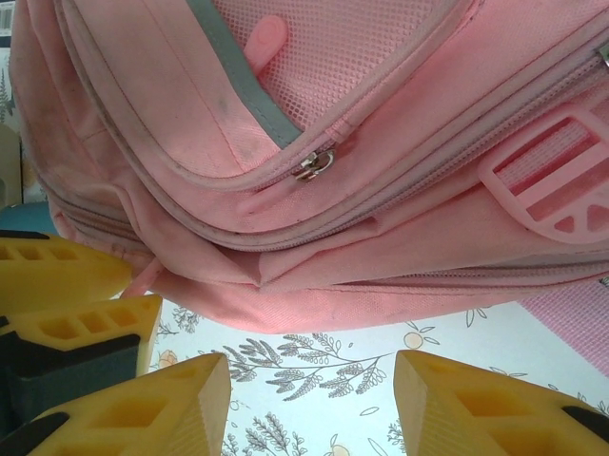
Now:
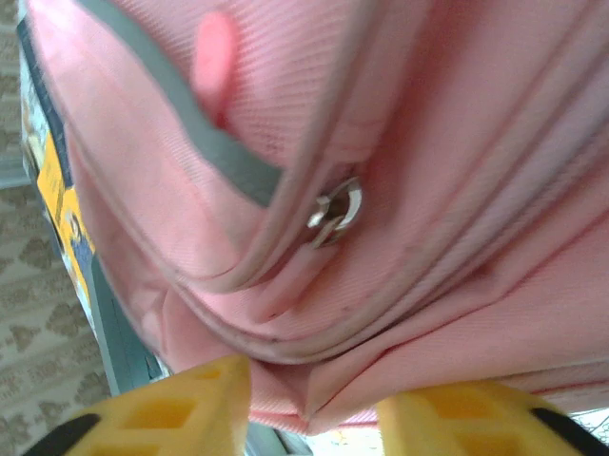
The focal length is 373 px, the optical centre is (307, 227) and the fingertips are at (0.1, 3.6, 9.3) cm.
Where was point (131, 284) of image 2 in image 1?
[52, 160]
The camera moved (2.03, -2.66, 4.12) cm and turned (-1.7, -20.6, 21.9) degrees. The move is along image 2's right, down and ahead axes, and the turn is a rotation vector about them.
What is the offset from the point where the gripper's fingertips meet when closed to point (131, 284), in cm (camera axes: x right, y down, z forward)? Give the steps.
In image 1: (52, 160)
Lens distortion: small
With the camera's turn undone = (52, 160) rotated by (1.7, 20.6, -21.9) degrees = (206, 222)
Shift in x = 206 - 131 = 75 px
Pixels from centre = 206 - 307 = -101 px
Depth = (focal length · move right - pixels from centre · move ahead) / shift = (373 · 2.03 - (-101) · 4.12) / 75 = (757.19 - (-416.12)) / 75 = 1173.31 / 75 = 15.6 cm
Right of the camera = (x - centre x) · depth / focal length = (131 - 307) · 15.6 / 373 = -7.4 cm
Down from the camera = (y - centre y) · depth / focal length = (284 - 227) · 15.6 / 373 = 2.4 cm
From the fingertips = (right, down, depth) - fingertips = (-7.4, 2.4, 15.6) - (0.1, 3.6, 9.3) = (-7.5, -1.2, 6.3) cm
Is that point where the fingertips would close? no
